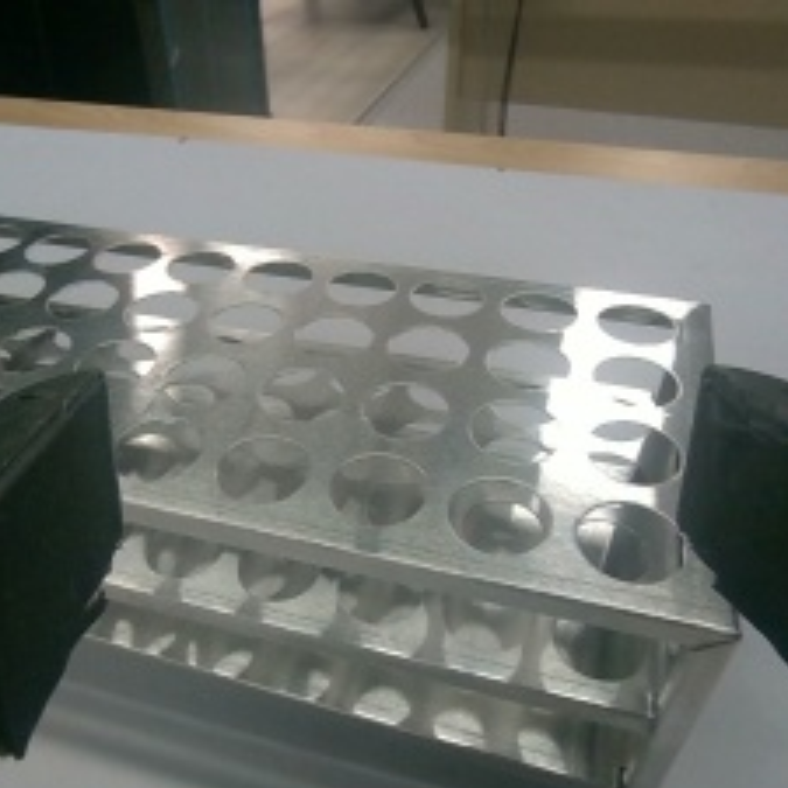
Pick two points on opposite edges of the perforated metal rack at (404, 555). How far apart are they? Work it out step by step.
Real size ≈ 11.2 cm
Edges: (143, 654), (269, 249)
Size in the image = √((269 - 143)² + (654 - 249)²) = 424 px
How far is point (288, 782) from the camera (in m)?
0.175
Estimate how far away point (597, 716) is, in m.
0.143
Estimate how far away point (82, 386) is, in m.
0.092
